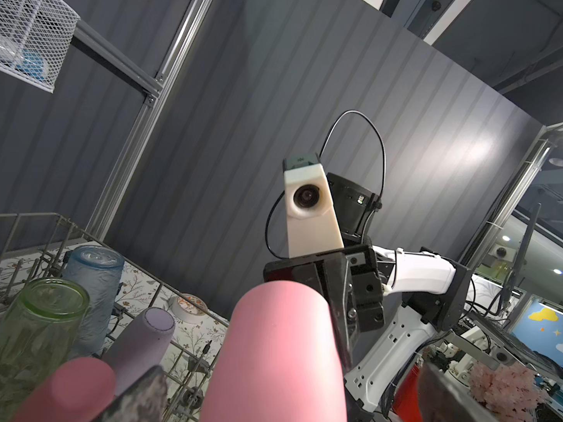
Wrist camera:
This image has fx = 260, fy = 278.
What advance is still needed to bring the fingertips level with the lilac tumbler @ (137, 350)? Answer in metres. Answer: Around 0.201m.
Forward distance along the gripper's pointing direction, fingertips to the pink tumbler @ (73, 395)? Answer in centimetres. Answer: Around 9.7cm.
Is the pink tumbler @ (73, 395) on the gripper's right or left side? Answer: Left.
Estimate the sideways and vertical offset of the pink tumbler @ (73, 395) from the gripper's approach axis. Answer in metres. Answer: Left: 0.207m, down: 0.155m.
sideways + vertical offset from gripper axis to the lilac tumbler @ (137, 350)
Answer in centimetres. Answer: Left: 21.6cm, down: 22.1cm.
